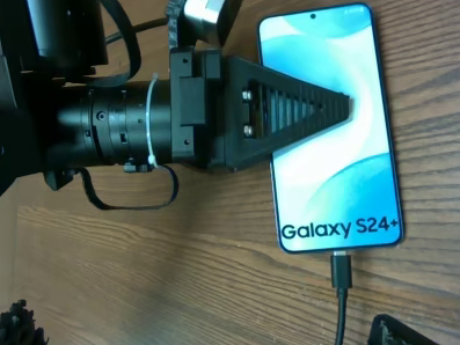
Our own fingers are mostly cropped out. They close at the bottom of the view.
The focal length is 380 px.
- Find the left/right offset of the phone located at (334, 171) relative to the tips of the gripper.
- 7.9 centimetres right
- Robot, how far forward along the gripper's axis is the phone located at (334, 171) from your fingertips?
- 15.7 centimetres
